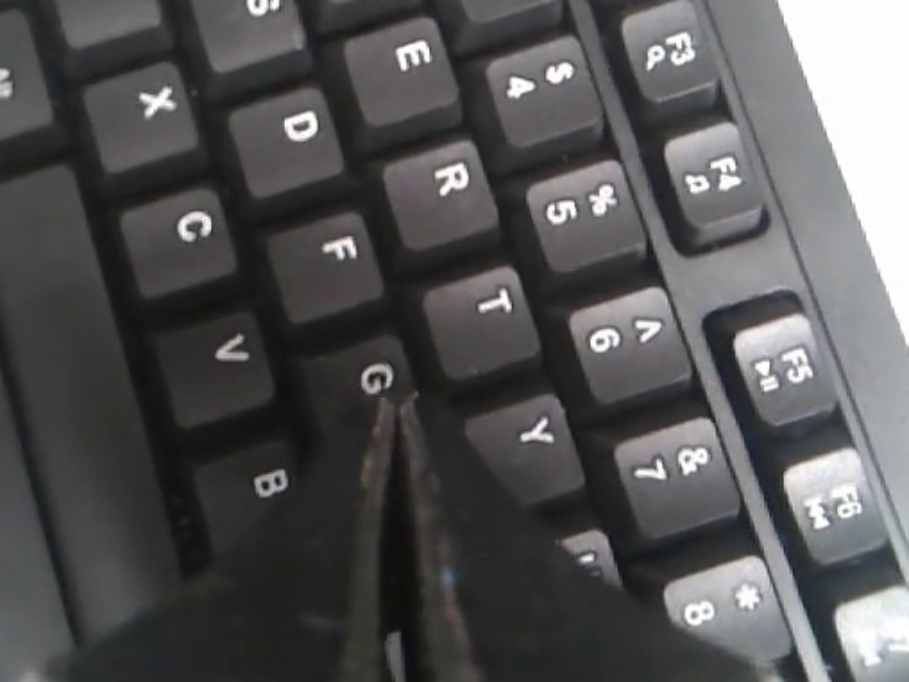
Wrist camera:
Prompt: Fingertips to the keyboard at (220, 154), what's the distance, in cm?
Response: About 5.7 cm straight-line.

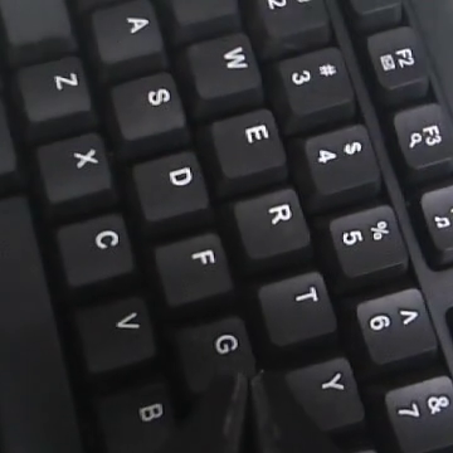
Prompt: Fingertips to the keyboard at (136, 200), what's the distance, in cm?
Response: About 5.8 cm straight-line.

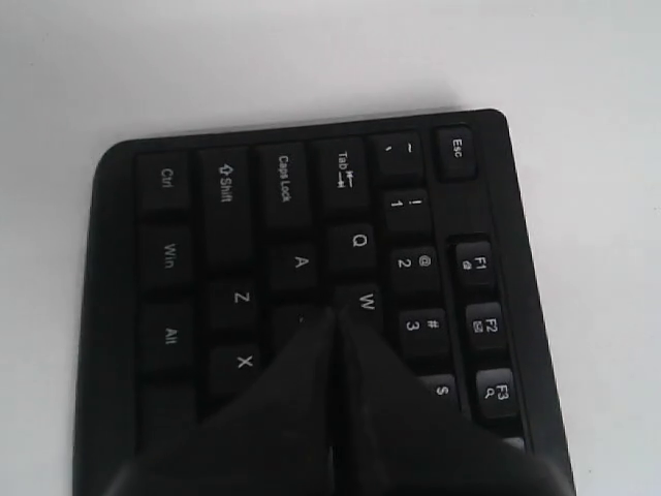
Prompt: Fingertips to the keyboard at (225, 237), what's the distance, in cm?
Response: About 6.0 cm straight-line.

